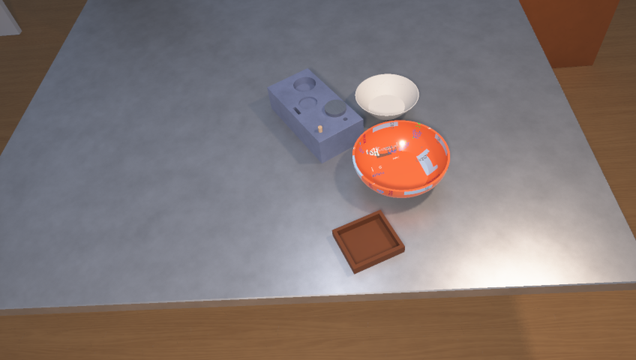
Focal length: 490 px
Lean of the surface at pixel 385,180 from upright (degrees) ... 90
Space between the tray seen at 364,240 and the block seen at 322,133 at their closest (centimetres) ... 17.2
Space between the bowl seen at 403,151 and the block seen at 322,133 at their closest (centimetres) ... 2.5
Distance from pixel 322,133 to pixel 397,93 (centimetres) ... 24.2
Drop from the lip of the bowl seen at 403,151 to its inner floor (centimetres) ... 5.4
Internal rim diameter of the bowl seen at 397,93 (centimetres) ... 13.6
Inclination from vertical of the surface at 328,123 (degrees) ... 90
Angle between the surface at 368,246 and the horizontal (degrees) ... 0
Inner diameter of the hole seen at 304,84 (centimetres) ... 5.1
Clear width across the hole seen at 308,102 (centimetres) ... 4.0
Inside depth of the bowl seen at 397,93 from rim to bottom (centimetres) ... 3.8
